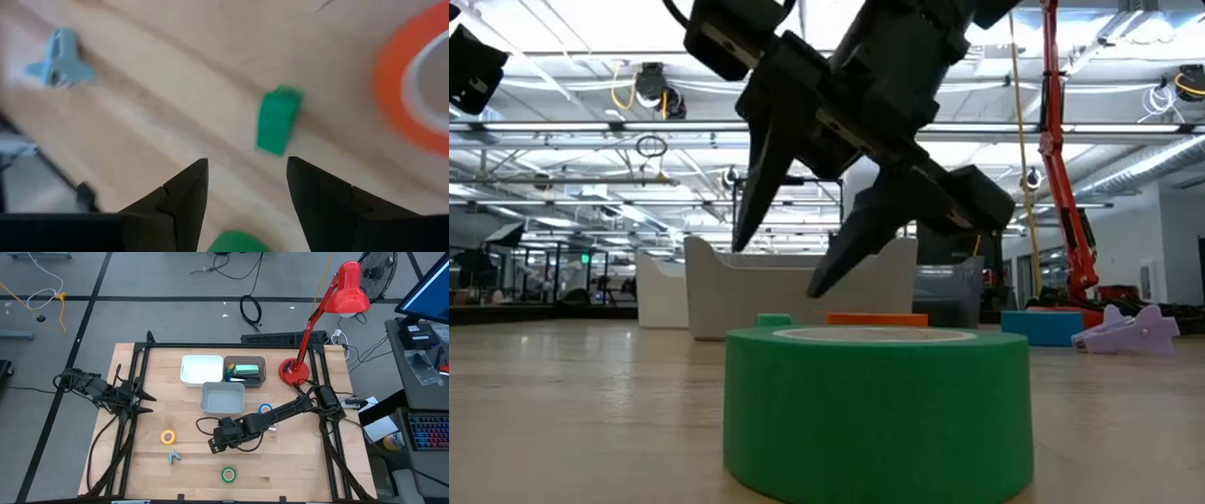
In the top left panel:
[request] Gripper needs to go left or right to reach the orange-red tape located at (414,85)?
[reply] Right.
